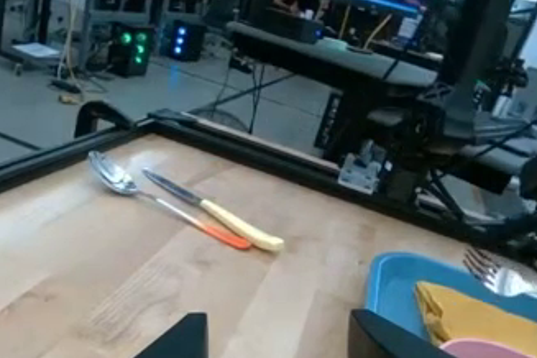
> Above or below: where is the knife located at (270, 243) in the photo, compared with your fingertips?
above
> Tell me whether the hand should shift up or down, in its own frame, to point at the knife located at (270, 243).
down
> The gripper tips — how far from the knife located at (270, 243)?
424 millimetres
